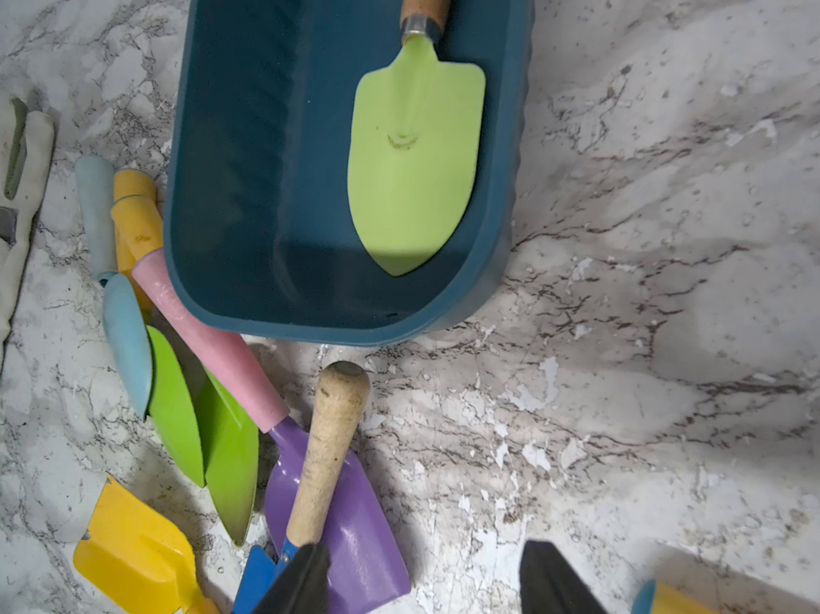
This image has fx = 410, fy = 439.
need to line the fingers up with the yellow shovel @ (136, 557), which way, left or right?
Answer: left
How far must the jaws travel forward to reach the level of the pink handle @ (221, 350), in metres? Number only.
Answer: 0.112
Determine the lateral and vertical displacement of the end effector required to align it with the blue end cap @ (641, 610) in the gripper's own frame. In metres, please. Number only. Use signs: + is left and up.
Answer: (-0.079, -0.057)
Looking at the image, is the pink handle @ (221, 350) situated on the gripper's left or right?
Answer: left
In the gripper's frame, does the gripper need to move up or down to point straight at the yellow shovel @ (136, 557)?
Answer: down
